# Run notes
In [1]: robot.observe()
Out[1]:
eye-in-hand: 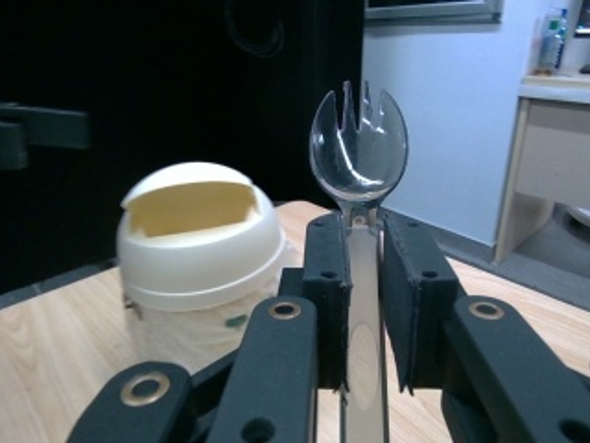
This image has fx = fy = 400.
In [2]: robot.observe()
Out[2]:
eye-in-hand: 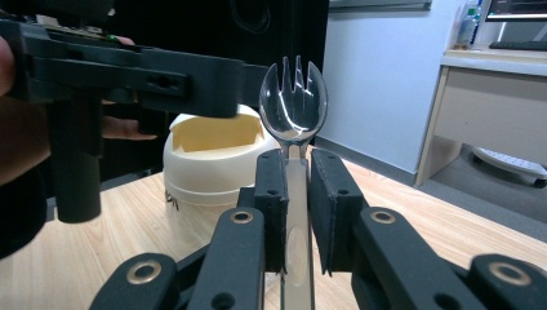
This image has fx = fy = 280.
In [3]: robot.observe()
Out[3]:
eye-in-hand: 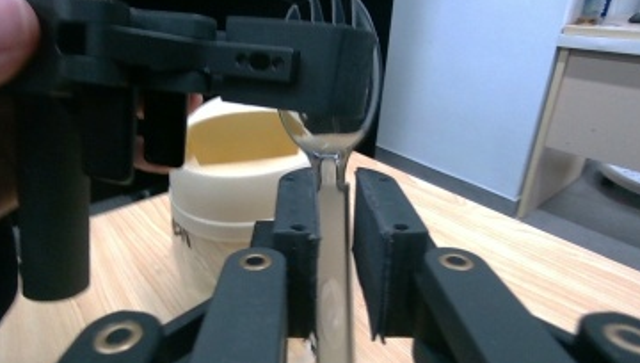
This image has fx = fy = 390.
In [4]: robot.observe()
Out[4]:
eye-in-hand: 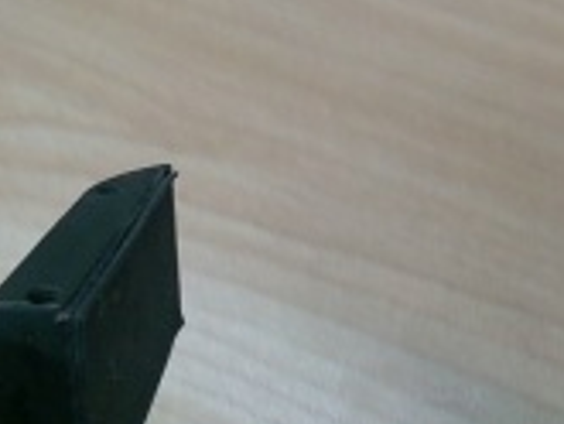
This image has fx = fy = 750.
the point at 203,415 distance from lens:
15cm
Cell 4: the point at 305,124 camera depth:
19cm
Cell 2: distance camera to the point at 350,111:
181cm
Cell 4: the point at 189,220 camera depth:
18cm
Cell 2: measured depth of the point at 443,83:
134cm
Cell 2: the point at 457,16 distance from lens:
123cm
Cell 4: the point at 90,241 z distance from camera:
8cm
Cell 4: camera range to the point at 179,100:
20cm
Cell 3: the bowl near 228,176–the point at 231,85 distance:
15cm
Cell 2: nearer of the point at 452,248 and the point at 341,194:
the point at 341,194
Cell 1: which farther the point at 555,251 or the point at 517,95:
the point at 555,251
